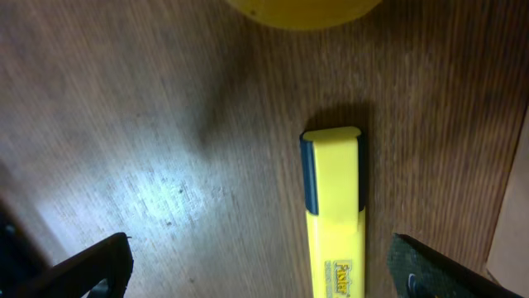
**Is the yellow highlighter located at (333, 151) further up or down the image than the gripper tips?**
up

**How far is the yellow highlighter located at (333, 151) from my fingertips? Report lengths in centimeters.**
4.2 cm

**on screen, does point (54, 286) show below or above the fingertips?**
below

